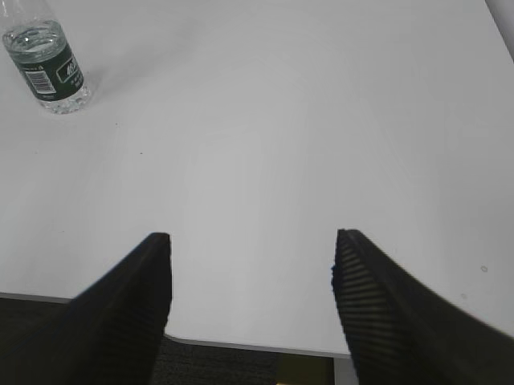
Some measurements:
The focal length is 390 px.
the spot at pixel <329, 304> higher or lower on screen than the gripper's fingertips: Lower
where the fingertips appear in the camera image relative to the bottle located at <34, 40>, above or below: Below
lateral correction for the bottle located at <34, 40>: Left
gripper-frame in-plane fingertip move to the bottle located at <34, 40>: Left 8.1 in and up 1.4 in
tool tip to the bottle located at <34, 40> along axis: 12.2 in
